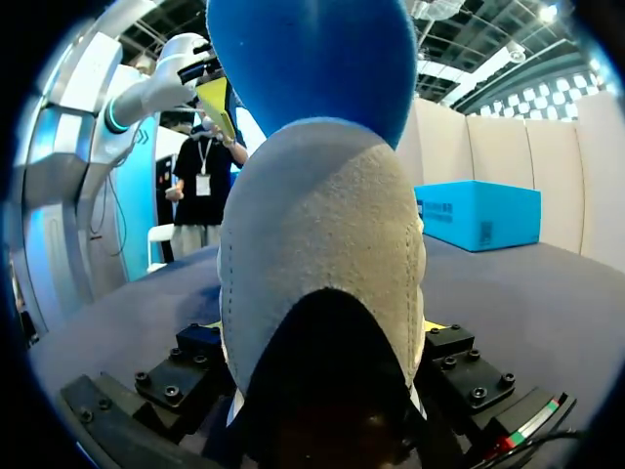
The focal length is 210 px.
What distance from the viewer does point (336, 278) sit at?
0.203 ft

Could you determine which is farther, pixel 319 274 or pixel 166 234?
pixel 166 234

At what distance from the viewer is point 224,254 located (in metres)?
0.07

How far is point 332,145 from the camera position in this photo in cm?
6.6

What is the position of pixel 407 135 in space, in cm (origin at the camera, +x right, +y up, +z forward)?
(75.3, 97.1, 161.6)

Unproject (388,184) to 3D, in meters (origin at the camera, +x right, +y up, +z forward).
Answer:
(0.022, 0.020, 0.068)

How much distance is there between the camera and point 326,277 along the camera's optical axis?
0.203 feet

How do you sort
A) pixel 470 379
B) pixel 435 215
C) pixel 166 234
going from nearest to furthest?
pixel 470 379, pixel 435 215, pixel 166 234

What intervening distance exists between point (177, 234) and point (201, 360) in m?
1.14

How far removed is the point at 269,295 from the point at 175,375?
0.174 feet

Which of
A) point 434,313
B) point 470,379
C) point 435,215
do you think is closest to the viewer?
point 470,379

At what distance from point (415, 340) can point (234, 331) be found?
0.222ft

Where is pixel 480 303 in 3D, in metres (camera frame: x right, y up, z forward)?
(0.160, -0.065, 0.161)

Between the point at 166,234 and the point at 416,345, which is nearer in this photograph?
the point at 416,345

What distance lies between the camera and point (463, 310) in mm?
158

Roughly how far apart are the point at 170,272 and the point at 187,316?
0.668ft

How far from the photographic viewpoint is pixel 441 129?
1590 millimetres

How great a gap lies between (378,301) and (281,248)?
35 millimetres

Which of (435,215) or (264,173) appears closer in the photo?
(264,173)

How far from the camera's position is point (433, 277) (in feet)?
0.81

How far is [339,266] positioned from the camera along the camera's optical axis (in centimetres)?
6.3

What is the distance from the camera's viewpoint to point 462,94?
321.5 cm

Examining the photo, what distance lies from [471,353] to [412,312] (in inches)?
1.64
